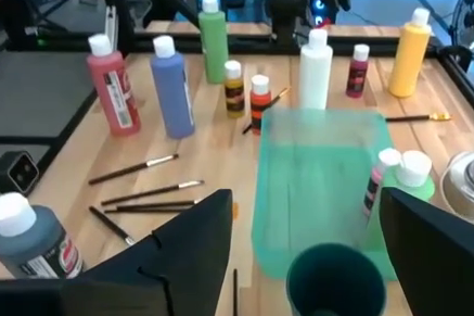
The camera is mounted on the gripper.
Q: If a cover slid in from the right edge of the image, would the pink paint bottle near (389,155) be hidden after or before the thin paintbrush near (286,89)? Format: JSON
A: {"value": "before"}
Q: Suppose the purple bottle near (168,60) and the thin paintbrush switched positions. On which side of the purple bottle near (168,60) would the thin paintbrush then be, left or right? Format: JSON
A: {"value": "left"}
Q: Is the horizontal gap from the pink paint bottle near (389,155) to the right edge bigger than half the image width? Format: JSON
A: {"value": "no"}
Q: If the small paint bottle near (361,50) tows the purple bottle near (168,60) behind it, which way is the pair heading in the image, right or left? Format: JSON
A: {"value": "right"}
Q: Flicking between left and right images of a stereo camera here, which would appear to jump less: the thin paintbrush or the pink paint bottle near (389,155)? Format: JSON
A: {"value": "the thin paintbrush"}
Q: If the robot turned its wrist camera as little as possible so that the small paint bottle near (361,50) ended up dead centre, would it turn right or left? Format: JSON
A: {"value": "right"}
